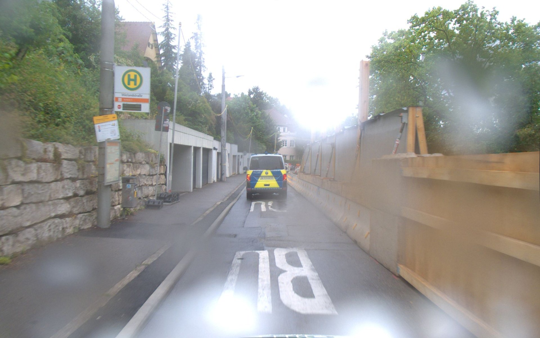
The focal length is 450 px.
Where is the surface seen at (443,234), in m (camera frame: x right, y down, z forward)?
(1.93, 0.75, 5.20)

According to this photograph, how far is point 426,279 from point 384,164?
229 cm

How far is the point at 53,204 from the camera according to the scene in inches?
310

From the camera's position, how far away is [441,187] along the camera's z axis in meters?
5.31

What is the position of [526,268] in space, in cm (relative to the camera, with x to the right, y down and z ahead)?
(199, 77, 358)

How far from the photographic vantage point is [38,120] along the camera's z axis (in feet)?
30.4

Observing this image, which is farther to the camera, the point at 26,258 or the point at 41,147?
the point at 41,147

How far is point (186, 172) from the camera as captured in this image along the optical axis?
2268cm

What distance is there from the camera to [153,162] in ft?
50.1

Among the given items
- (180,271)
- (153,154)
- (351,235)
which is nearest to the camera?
(180,271)

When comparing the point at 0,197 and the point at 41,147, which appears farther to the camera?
the point at 41,147

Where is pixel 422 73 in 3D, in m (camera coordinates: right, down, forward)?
(9.70, -5.78, 29.88)

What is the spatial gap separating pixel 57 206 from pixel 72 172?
105cm

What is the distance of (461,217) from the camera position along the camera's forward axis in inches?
181

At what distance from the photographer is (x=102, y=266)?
19.8 feet

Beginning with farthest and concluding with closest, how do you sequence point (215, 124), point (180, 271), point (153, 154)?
1. point (215, 124)
2. point (153, 154)
3. point (180, 271)

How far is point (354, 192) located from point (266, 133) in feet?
208

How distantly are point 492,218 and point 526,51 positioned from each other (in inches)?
715

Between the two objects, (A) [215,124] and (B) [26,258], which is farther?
(A) [215,124]

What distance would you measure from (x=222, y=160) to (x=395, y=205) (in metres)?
31.5

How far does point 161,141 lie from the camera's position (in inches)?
670

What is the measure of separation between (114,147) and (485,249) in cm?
760

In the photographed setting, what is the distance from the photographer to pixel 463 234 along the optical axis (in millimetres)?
4697
